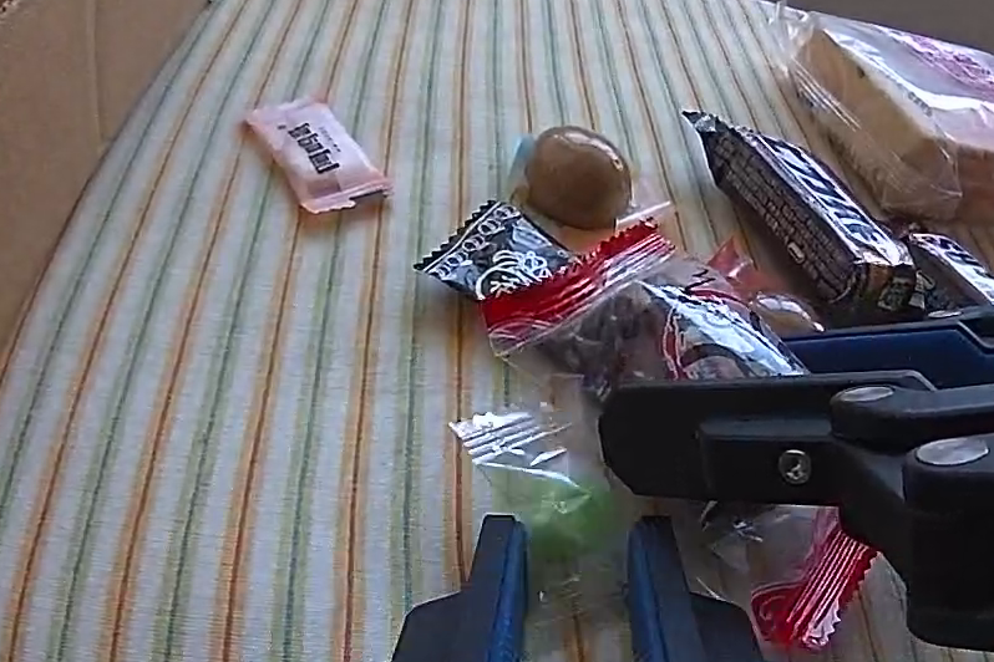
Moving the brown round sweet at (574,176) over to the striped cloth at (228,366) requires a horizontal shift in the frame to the left.
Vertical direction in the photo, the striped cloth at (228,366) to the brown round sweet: up.
